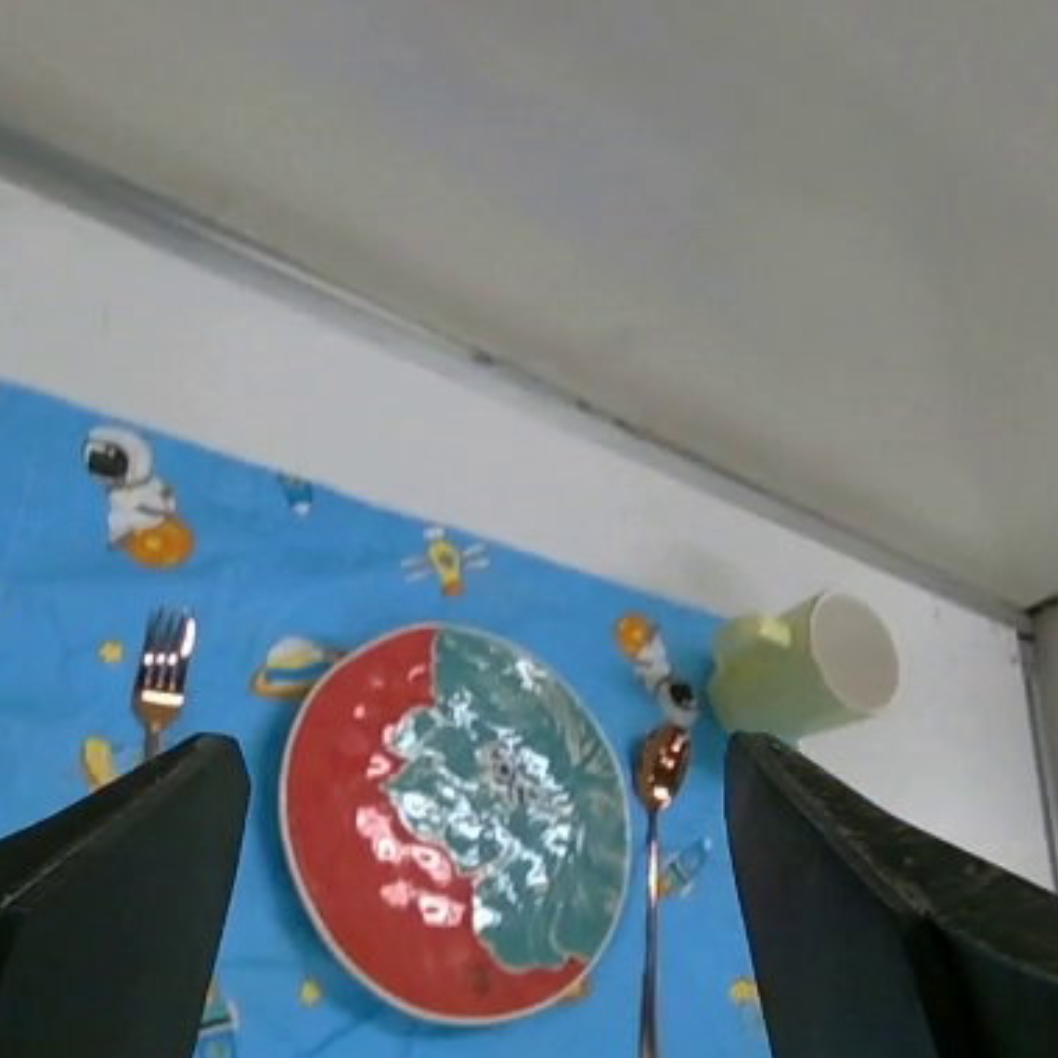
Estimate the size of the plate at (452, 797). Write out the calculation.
True size ≈ 21.4 cm
Edge pixels: (368, 644), (548, 1003)
Apparent size = √((548 − 368)² + (1003 − 644)²) = 402 px
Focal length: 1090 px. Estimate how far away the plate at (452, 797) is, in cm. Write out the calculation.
Distance from the camera = focal length × true size / apparent size = 1090 × 21.4 / 402 = 58.0 cm
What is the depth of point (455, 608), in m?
0.656
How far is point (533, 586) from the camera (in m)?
0.695
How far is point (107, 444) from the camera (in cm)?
57.3
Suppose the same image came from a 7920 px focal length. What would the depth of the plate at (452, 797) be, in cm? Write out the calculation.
Distance from the camera = focal length × true size / apparent size = 7920 × 21.4 / 402 = 421.6 cm
